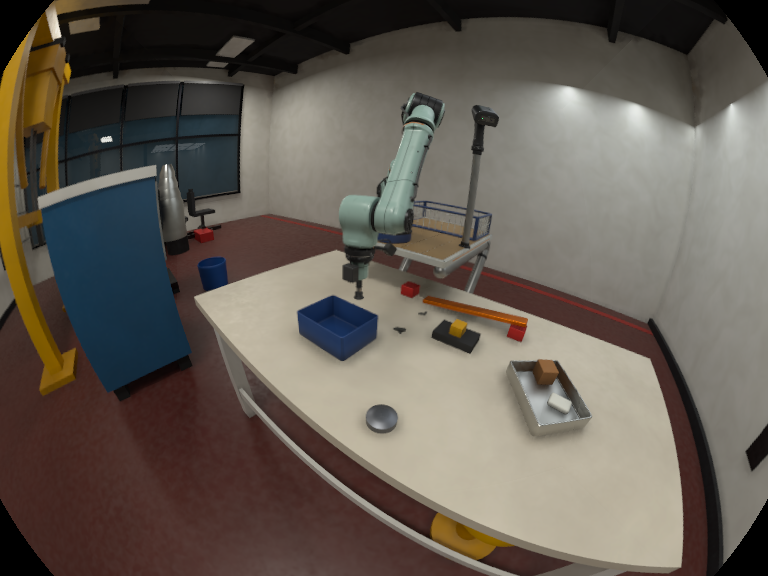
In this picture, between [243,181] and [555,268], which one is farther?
[243,181]

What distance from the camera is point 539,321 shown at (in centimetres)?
96.9

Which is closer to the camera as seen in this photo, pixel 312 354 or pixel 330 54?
pixel 312 354

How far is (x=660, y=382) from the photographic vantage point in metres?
1.42

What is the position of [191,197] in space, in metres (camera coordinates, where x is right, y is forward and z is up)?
(-3.859, 4.096, 1.814)

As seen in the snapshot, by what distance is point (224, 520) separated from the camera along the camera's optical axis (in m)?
0.67

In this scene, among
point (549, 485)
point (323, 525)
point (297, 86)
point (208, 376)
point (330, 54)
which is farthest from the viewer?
point (297, 86)

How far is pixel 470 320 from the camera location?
0.95 meters

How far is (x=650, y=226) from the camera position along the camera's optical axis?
2.15 metres

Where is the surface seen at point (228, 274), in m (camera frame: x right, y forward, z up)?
(-1.990, 2.976, 0.173)

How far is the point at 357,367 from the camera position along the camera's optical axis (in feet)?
2.27

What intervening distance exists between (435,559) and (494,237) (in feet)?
12.52

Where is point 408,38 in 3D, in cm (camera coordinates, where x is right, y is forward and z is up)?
(42.9, 314.2, 436.7)

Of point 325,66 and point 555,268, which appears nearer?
point 555,268

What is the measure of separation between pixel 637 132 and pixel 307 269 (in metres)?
4.19

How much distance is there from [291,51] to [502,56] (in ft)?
14.46

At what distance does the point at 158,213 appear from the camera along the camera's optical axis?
3.664 ft

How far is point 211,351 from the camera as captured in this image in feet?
5.52

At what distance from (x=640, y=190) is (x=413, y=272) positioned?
341.2 cm

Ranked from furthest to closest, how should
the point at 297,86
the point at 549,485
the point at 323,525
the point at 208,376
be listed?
1. the point at 297,86
2. the point at 208,376
3. the point at 323,525
4. the point at 549,485

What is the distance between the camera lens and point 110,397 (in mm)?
1002

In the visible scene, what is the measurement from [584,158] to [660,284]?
2.06 meters

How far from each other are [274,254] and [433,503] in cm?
390.9
